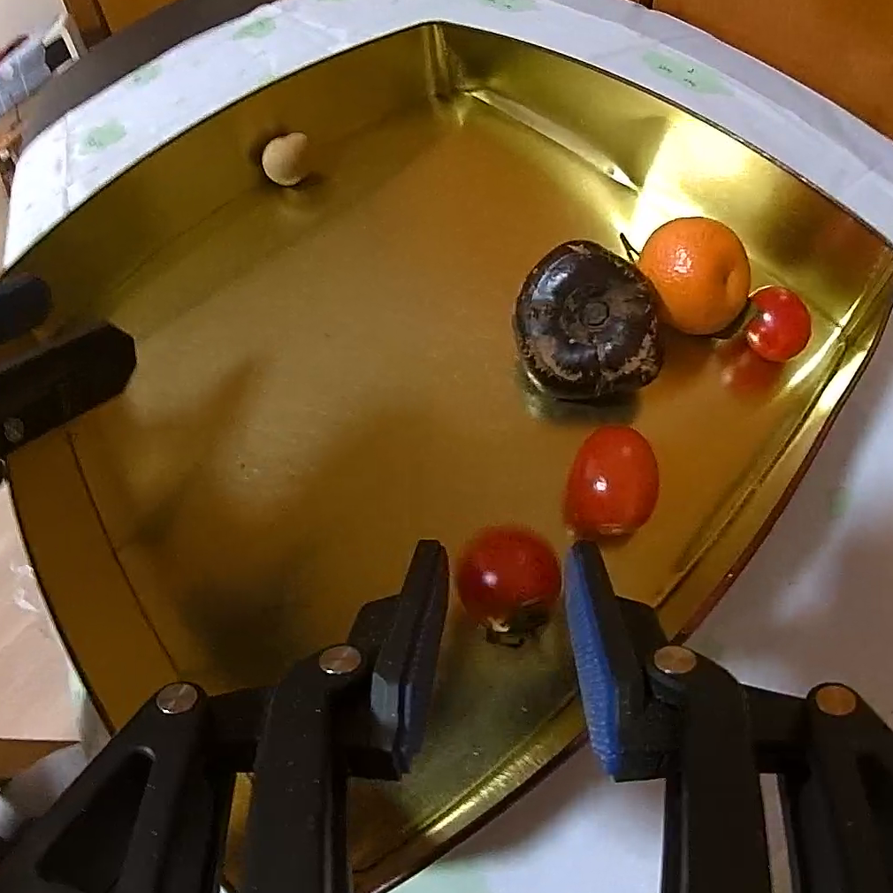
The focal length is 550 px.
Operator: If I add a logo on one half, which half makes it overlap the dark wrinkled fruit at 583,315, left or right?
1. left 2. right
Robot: 2. right
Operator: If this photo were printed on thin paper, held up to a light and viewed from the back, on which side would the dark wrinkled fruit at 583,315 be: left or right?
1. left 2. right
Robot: 1. left
